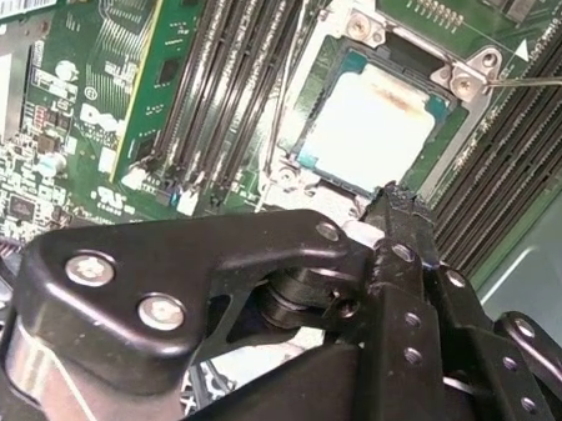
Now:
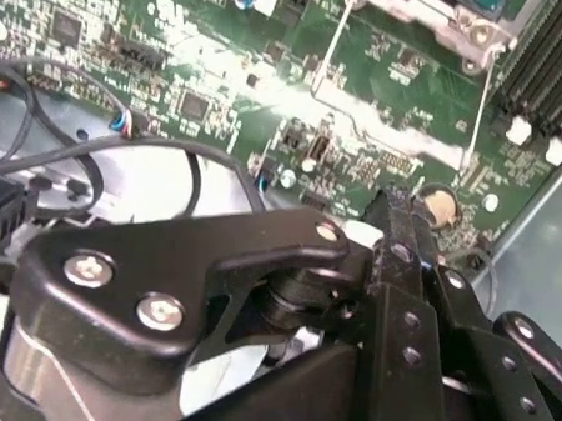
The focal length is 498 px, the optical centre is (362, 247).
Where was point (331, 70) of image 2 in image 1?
hidden
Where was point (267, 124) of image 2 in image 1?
hidden
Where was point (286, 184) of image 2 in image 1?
hidden
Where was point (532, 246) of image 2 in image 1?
hidden
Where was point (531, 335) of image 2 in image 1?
on the gripper
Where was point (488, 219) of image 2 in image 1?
hidden
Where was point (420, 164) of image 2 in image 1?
hidden
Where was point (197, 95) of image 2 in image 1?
hidden
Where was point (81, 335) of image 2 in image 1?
on the gripper
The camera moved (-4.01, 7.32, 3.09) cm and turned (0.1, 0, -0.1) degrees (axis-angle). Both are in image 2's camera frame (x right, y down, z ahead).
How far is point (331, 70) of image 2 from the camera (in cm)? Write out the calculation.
Match in image 1: hidden, so can't triangulate
Depth ≈ 21.3 cm
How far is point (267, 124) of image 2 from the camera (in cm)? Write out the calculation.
Match in image 1: hidden, so can't triangulate
Depth ≈ 22.8 cm
